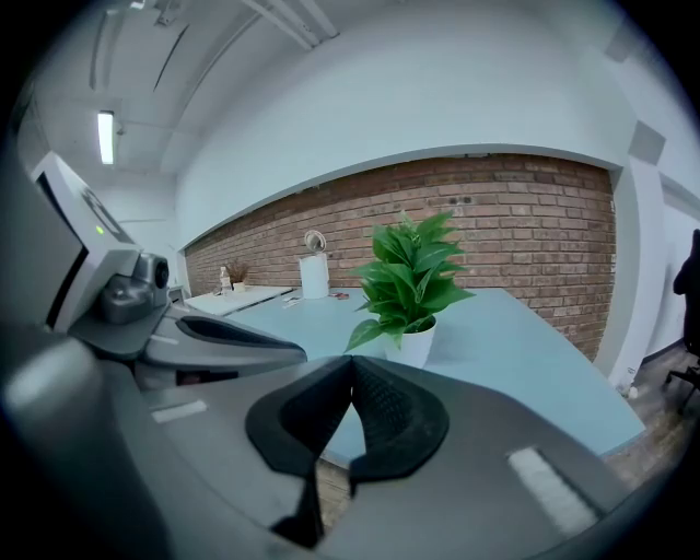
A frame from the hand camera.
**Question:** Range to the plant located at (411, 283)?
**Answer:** around 20 centimeters

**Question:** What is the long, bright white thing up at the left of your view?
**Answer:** A ceiling light

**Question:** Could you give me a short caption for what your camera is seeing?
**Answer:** A leafy green plant in a white pot stands on a pale blue table in a room with a brick wall.

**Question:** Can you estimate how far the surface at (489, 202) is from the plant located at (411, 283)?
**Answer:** around 78 centimeters

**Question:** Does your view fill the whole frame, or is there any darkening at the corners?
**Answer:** The corners of the frame are black, as the wide-angle lens gives a rounded view.

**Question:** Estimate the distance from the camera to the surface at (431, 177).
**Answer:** around 69 centimeters

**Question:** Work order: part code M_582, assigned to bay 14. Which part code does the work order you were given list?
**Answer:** The work order lists part code M_582.

